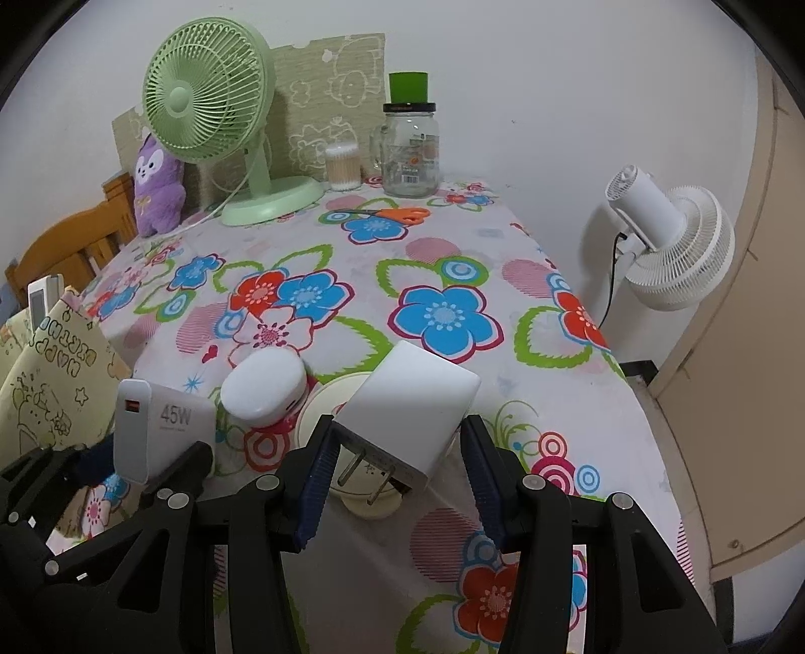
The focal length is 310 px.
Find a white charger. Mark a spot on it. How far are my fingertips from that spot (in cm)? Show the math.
Where the fingertips would meet: at (402, 430), depth: about 12.9 cm
White charger: at (401, 421), depth: about 10.4 cm
Forward = object depth - fingertip depth = 10.4 - 12.9 = -2.5 cm
Right of the fingertips: about -0.1 cm
Down from the fingertips: about -1.0 cm
Total distance = sqrt(forward^2 + right^2 + down^2) = sqrt((-2.5)^2 + (-0.1)^2 + (-1.0)^2) = 2.7 cm
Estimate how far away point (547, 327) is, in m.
0.214
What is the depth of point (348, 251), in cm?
29.7
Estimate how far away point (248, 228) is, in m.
0.368
